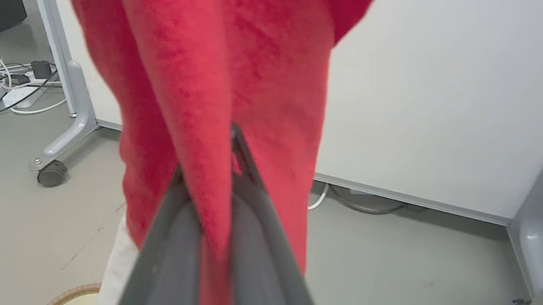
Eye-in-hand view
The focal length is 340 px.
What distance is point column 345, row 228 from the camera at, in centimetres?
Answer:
Close to 72.6 centimetres.
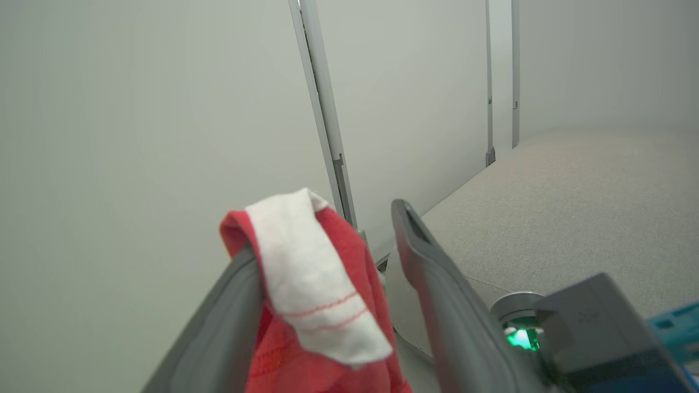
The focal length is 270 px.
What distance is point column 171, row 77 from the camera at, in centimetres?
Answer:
Close to 46.9 centimetres.
